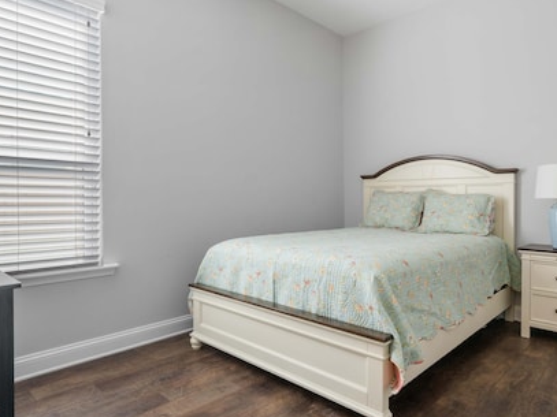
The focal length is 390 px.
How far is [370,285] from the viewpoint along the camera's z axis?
1.67 metres

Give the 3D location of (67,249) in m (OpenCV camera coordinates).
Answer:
(-1.24, 0.24, 2.56)

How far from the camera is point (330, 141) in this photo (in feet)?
13.7

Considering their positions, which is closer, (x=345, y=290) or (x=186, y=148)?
(x=345, y=290)

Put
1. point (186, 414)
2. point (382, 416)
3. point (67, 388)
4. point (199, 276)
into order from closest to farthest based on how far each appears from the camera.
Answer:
point (382, 416) → point (186, 414) → point (67, 388) → point (199, 276)

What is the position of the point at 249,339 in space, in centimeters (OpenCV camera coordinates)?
(-15, 74, 226)

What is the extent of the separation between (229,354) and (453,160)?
243cm

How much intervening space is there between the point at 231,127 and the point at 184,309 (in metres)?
1.48

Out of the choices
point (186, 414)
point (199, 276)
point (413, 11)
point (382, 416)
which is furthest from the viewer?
point (413, 11)

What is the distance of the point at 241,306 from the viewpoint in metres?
2.30

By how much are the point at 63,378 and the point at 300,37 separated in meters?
3.33

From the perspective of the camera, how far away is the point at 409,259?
6.27ft

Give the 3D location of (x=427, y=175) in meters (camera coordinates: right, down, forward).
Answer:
(1.41, -0.31, 3.47)

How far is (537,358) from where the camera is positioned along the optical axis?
223 centimetres

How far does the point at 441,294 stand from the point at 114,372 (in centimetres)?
190

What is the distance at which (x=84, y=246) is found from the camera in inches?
103

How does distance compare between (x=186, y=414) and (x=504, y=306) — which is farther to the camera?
(x=504, y=306)

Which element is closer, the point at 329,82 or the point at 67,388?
the point at 67,388

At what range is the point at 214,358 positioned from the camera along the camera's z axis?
2523mm

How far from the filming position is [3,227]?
7.69ft

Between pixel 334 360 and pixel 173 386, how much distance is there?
0.93m

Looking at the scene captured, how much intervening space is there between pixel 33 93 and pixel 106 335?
1.52m

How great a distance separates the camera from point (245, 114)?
337 centimetres
